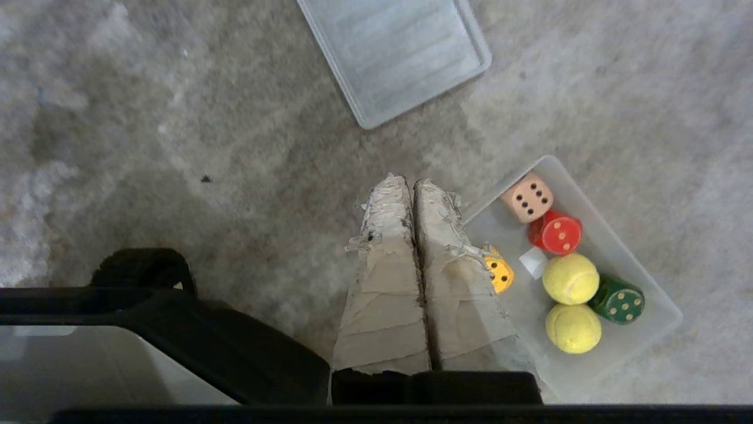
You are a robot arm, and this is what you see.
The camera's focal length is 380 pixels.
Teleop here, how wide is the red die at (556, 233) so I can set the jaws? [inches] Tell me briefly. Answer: Around 2.4 inches, I'd say.
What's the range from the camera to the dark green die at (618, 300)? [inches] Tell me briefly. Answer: Close to 18.2 inches.
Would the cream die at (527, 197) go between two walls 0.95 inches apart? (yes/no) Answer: no
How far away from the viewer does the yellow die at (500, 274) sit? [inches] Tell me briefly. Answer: 18.2 inches.
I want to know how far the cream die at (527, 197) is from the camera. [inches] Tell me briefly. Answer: Estimated at 17.6 inches.
